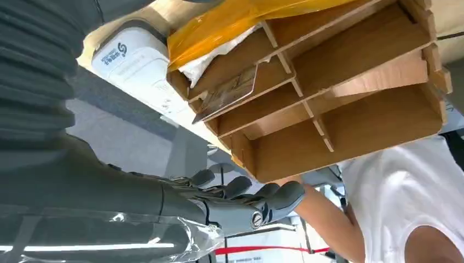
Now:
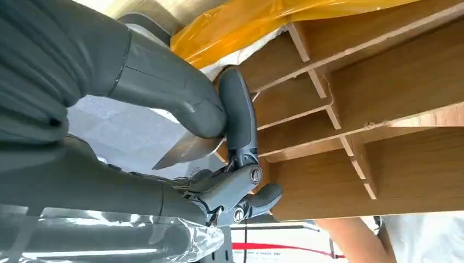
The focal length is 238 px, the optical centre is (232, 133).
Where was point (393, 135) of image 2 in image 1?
[339, 105]
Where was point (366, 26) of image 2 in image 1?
[311, 21]
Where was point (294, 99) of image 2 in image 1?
[268, 77]
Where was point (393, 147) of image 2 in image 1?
[341, 113]
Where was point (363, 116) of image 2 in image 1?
[316, 85]
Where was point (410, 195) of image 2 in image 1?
[355, 144]
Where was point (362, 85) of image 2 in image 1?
[314, 65]
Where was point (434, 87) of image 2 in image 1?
[358, 61]
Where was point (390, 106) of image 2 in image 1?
[333, 76]
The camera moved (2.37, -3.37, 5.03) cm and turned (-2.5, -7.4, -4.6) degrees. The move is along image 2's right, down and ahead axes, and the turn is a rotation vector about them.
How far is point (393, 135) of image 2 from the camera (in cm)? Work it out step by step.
Match in image 1: (339, 105)
Lens distortion: small
Without the rotation = (339, 105) rotated by (2.5, 7.4, 4.6) degrees = (382, 103)
Disparity in y = 103 − 135 = -32 px
Pixels from centre = 103 − 133 = -30 px
Depth = (focal length × move down − pixels from centre × move ahead) / disparity = (238 × (-3.37) − (-30) × 5.03) / (-32) = (-802.06 − (-150.9)) / (-32) = -651.16 / (-32) = 20.3 cm
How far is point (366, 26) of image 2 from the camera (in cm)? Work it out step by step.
Match in image 1: (311, 21)
Lens distortion: small
Without the rotation = (311, 21) rotated by (2.5, 7.4, 4.6) degrees = (359, 10)
Disparity in y = 10 − 26 = -16 px
Pixels from centre = 10 − 133 = -123 px
Depth = (focal length × move down − pixels from centre × move ahead) / disparity = (238 × (-3.37) − (-123) × 5.03) / (-16) = (-802.06 − (-618.69)) / (-16) = -183.37 / (-16) = 11.5 cm
